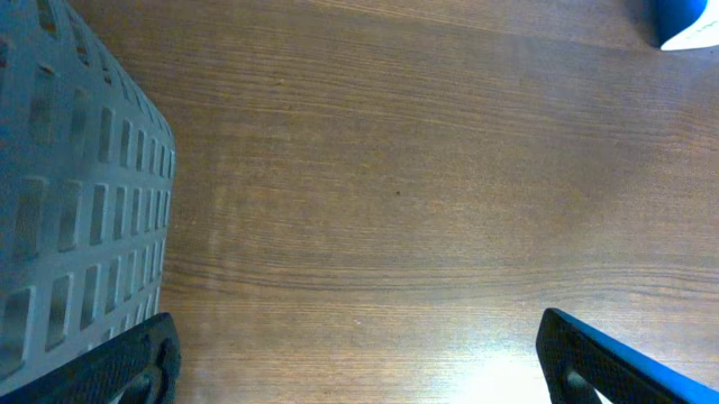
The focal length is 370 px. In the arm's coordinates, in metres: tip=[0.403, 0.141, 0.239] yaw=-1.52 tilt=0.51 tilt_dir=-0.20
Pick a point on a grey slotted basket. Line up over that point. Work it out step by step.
Grey slotted basket: at (88, 144)
Spot straight below the gripper: (322, 248)
Gap right in the image ≈ -0.103 m
Gap up in the image ≈ 0.059 m
Image right, in the arm's axes = (cos(yaw), sin(yaw)) = (cos(-1.52), sin(-1.52)) = (0.051, -0.999)
Image up, in the arm's axes = (-sin(yaw), cos(yaw)) = (0.999, 0.051)
Move = gap right × image right + gap up × image up = -0.103 × (0.051, -0.999) + 0.059 × (0.999, 0.051) = (0.054, 0.106) m
Target = tip + move = (0.403, 0.141) + (0.054, 0.106) = (0.457, 0.247) m
Distance to move = √(0.054² + 0.106²) = 0.119 m
Lined up to begin with (within 0.02 m)? 0.119 ≥ 0.02, so no
